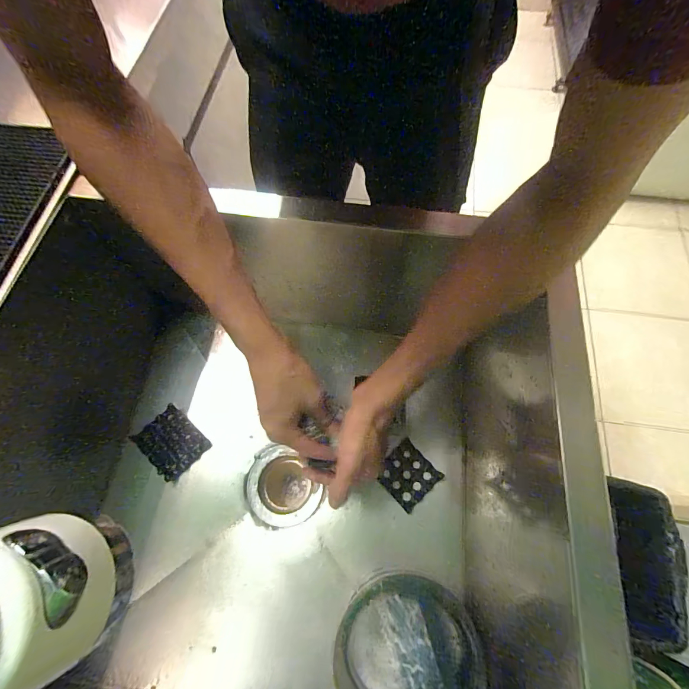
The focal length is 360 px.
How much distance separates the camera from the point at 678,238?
1378 mm

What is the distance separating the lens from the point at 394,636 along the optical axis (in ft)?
1.289

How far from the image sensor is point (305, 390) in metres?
0.355

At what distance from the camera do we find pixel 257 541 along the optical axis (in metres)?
0.496

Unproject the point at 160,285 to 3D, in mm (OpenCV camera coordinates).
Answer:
(-274, -89, 533)

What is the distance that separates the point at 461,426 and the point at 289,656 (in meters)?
0.375

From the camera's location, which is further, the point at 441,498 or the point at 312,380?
the point at 441,498

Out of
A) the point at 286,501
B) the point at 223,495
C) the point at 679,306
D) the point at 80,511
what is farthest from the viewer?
the point at 679,306

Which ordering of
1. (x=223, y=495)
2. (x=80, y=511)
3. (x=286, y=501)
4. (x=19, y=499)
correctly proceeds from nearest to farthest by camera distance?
(x=19, y=499)
(x=80, y=511)
(x=223, y=495)
(x=286, y=501)

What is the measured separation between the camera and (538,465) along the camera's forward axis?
460 mm

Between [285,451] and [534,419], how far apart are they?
0.351 m

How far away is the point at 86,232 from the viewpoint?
1.381 feet

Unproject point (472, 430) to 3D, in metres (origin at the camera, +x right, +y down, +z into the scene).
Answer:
(0.189, 0.126, 0.528)

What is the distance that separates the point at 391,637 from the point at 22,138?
3.028ft

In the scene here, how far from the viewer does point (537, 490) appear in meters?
0.451

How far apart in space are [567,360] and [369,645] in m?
0.370

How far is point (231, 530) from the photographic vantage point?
48.2 centimetres

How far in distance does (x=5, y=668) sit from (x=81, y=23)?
0.394 metres

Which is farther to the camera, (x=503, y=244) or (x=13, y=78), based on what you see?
(x=13, y=78)

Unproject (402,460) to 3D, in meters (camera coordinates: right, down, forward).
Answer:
(0.084, 0.168, 0.516)

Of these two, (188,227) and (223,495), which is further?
(223,495)

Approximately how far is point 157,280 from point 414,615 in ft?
1.758

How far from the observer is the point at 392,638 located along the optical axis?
39.3 centimetres
